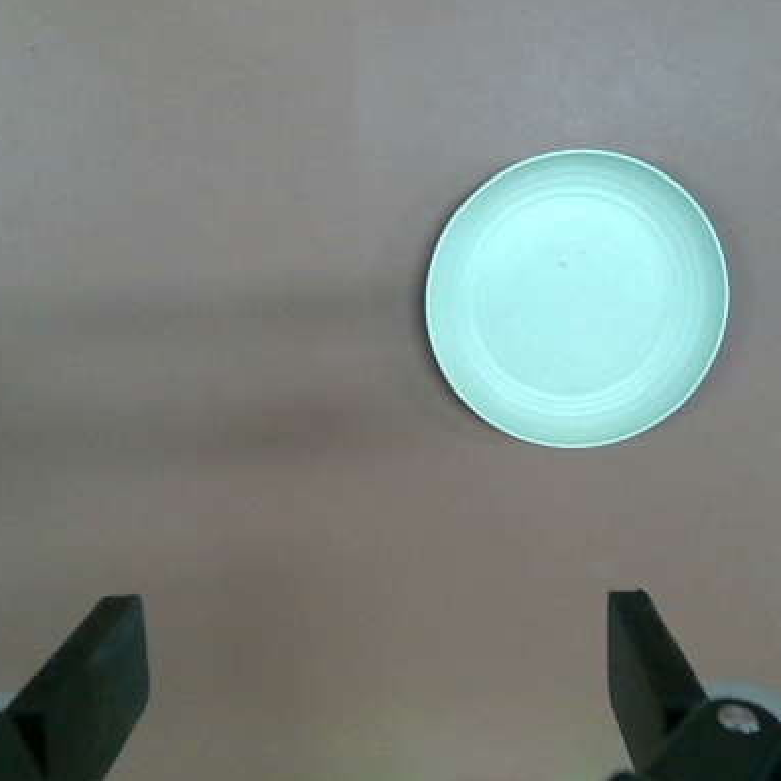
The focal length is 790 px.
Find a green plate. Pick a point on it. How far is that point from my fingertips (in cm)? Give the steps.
Where the fingertips would meet: at (377, 607), depth: about 16.4 cm
Green plate: at (577, 297), depth: about 59.5 cm
Ahead = object depth - fingertip depth = 59.5 - 16.4 = 43.1 cm
Right of the fingertips: about 12.3 cm
Down from the fingertips: about -7.8 cm
Total distance = sqrt(ahead^2 + right^2 + down^2) = sqrt(43.1^2 + 12.3^2 + (-7.8)^2) = 45.5 cm
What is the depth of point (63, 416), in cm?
63.2
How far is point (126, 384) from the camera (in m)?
0.626
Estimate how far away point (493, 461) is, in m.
0.626
